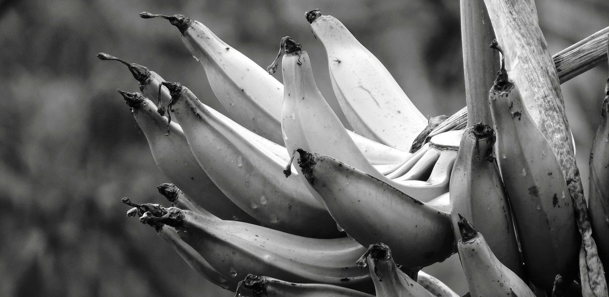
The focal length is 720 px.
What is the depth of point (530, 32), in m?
0.382
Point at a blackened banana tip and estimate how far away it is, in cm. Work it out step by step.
Position in the image: (172, 20)
Edge pixels: (140, 13), (189, 24)
Apparent size = √((189 − 140)² + (24 − 13)²) = 50 px
Actual size ≈ 2.8 cm
Depth = focal length × actual size / apparent size = 720 × 2.8 / 50 = 40.3 cm
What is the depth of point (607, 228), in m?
0.322
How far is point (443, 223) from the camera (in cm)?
33.2
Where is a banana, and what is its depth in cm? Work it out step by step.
Position in the image: (252, 88)
Edge pixels: (140, 14), (391, 163)
Apparent size = √((391 − 140)² + (163 − 14)²) = 292 px
Actual size ≈ 17.5 cm
Depth = focal length × actual size / apparent size = 720 × 17.5 / 292 = 43.2 cm
